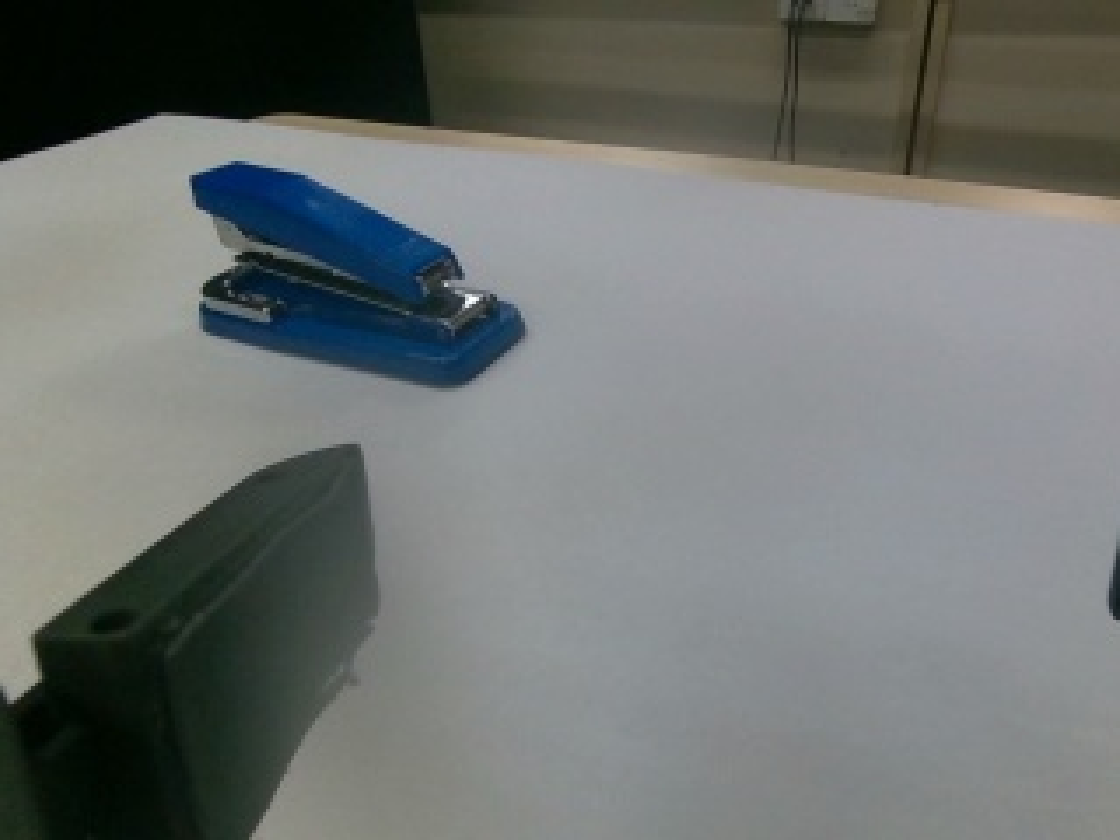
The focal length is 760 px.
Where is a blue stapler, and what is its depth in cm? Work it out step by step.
Location: (341, 292)
Opposite edges: (335, 359), (369, 209)
Apparent span = sqrt((369 - 335)^2 + (359 - 209)^2) = 154 px
True span: about 5.7 cm
Distance = focal length * true span / apparent span = 760 * 5.7 / 154 = 28.1 cm
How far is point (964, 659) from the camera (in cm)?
17.0
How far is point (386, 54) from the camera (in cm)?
123.0
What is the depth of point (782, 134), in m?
1.479
